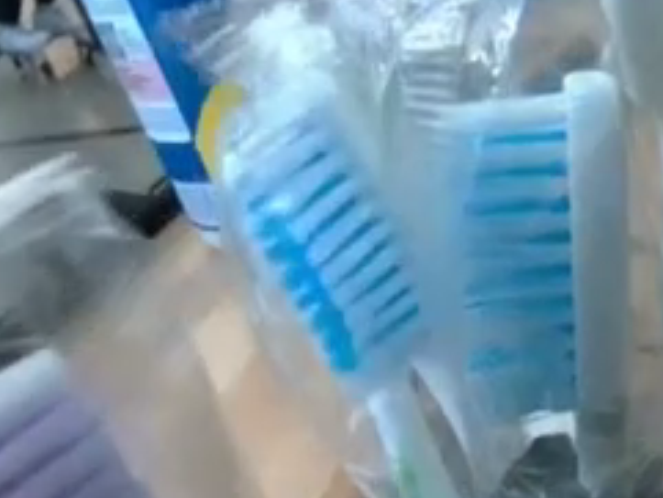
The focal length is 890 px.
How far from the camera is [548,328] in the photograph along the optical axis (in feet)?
0.274

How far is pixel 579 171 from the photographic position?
0.264ft

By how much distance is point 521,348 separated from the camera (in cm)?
8.6

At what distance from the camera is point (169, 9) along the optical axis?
455 mm

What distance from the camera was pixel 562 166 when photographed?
0.081 m

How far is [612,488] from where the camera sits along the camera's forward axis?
0.263 ft

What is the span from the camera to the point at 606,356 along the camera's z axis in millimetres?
80

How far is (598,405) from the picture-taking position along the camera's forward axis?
0.081 m
